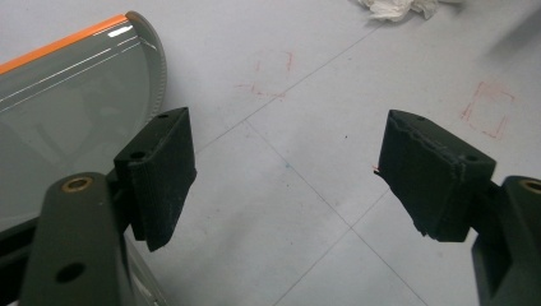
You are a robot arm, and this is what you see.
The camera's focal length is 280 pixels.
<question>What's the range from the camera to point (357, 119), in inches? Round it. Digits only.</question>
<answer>7</answer>
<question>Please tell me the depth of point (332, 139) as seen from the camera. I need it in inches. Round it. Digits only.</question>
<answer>7</answer>
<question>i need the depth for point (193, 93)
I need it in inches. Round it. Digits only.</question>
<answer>8</answer>
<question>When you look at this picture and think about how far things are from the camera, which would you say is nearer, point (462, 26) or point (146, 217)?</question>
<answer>point (146, 217)</answer>
